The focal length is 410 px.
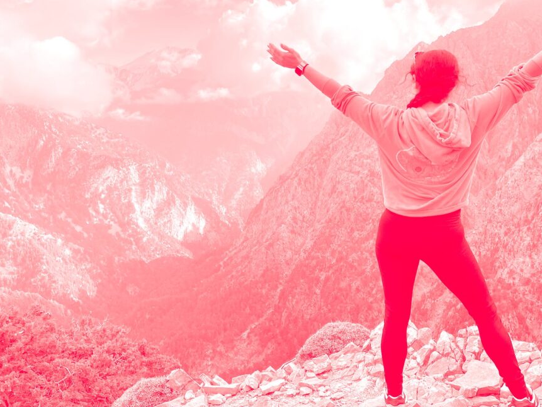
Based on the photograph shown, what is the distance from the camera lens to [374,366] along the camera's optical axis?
8.72 m

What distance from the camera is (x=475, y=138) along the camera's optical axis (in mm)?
3610

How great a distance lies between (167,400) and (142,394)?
1.96ft

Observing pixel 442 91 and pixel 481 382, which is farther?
pixel 481 382

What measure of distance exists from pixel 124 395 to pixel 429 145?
925cm

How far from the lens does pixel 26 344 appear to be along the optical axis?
71.5ft

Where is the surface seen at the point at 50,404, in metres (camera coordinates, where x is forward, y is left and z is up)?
(15.38, 8.25, -7.54)

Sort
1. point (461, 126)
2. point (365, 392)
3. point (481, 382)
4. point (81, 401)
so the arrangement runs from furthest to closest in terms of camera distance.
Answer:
point (81, 401) > point (365, 392) > point (481, 382) > point (461, 126)

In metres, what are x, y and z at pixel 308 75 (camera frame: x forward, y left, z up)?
(4.11, -0.38, 1.30)

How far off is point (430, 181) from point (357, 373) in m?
6.59

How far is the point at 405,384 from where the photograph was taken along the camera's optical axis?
7.77m

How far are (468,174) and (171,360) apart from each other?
29.7 m

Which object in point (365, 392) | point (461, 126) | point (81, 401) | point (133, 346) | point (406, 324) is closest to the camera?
point (461, 126)

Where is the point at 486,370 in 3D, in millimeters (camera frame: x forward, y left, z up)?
(7043, -3783, -2916)

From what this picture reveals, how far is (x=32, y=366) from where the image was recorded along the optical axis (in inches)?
757

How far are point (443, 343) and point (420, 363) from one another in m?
0.71

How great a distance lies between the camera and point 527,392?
439cm

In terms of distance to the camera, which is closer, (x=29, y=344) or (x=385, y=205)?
(x=385, y=205)

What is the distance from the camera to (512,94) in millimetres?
3614

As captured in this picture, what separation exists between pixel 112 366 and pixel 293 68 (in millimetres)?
23239

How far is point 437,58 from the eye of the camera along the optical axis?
11.9 feet

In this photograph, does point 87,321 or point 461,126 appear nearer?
point 461,126

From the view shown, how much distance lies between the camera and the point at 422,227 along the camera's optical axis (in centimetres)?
378
